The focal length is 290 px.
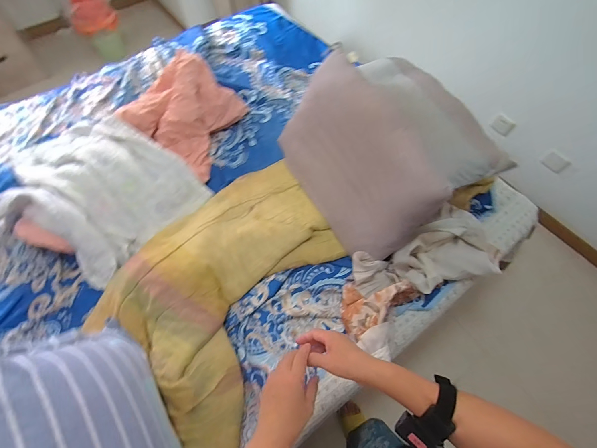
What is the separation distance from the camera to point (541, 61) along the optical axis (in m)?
1.125

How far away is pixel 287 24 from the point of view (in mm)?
1632

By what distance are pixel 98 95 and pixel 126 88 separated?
5.40 inches

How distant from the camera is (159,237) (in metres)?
0.978

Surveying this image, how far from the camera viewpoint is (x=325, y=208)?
1.053 m

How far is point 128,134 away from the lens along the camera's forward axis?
109.4cm

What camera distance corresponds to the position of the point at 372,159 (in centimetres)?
84.2

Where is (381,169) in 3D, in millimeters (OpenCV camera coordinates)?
(238, -154, 815)

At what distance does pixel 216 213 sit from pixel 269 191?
20.3 cm

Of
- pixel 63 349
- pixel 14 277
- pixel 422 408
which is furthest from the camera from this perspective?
pixel 14 277

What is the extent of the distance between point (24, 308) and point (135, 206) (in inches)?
18.60

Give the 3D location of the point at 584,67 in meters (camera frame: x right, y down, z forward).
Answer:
(0.947, -0.514, 0.939)

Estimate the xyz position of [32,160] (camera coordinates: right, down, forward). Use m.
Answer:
(-1.067, -0.253, 1.191)

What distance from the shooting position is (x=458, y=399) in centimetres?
36.6

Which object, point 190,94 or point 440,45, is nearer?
point 190,94

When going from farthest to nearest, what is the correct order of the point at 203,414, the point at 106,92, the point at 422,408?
the point at 106,92 > the point at 203,414 > the point at 422,408

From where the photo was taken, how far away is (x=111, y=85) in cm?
144.8

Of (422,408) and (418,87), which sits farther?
(418,87)

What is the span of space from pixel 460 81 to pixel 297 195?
129.5 centimetres

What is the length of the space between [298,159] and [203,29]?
1.085 meters

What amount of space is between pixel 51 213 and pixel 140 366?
1.888ft

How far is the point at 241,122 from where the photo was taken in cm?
131.6
